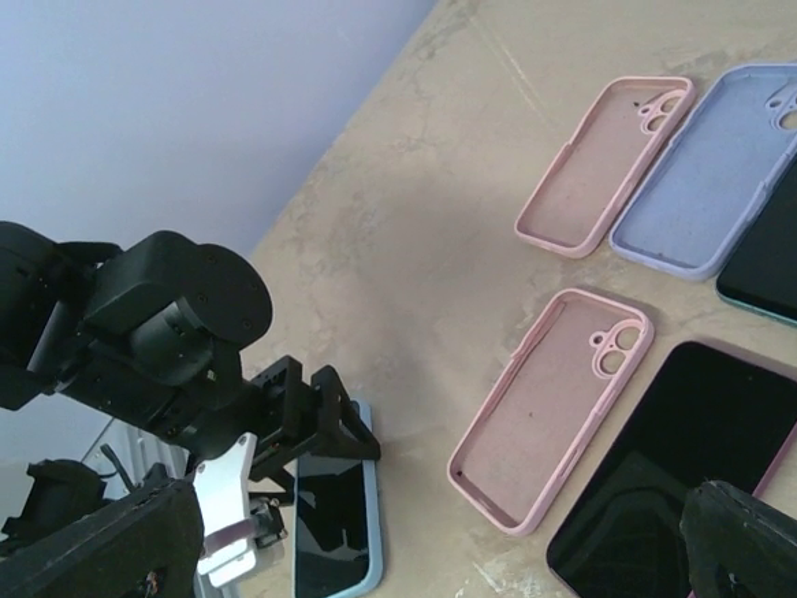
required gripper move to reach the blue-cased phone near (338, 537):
left: 75 mm / down: 233 mm / forward: 206 mm
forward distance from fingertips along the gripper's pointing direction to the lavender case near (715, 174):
271 mm
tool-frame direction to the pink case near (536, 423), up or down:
down
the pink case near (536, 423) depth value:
332 mm
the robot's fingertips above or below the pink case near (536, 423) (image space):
below
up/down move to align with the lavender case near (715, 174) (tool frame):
up: 11 mm
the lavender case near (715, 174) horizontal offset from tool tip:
right: 170 mm
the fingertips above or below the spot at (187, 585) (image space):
above
